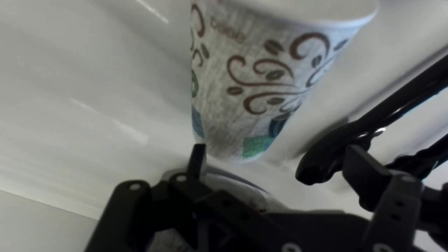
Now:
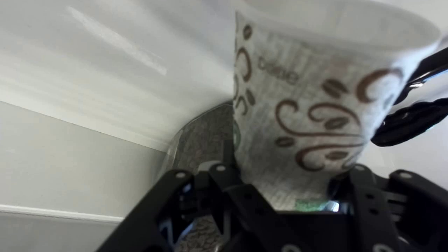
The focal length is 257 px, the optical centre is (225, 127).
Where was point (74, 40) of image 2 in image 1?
[17, 106]
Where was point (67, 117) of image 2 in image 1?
[21, 192]
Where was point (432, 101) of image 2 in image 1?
[414, 155]
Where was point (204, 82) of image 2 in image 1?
[156, 144]
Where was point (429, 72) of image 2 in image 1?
[386, 117]
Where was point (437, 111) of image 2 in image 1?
[421, 164]
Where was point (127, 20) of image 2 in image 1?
[64, 83]
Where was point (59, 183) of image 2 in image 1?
out of view
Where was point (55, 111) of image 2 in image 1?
[8, 185]
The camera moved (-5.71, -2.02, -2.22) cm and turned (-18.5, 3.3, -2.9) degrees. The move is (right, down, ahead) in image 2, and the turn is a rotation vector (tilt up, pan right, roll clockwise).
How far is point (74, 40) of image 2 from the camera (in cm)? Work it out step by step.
In image 1: (17, 106)
Lens distortion: small
Without the rotation = (17, 106) rotated by (18.5, -3.3, 2.9) degrees = (-27, 0)
Disparity in x = -27 - 74 = -101 px
Pixels from centre = -27 - 225 = -252 px
Depth = (focal length · move right - pixels from centre · move ahead) / disparity = (257 · (-5.71) - (-252) · (-2.22)) / (-101) = (-1467.47 - 559.44) / (-101) = -2026.91 / (-101) = 20.1 cm
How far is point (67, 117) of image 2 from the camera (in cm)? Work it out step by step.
In image 1: (21, 192)
Lens distortion: small
Without the rotation = (21, 192) rotated by (18.5, -3.3, 2.9) degrees = (0, 98)
Disparity in x = 0 - 67 = -67 px
Pixels from centre = 0 - 225 = -225 px
Depth = (focal length · move right - pixels from centre · move ahead) / disparity = (257 · (-5.71) - (-225) · (-2.22)) / (-67) = (-1467.47 - 499.5) / (-67) = -1966.97 / (-67) = 29.4 cm
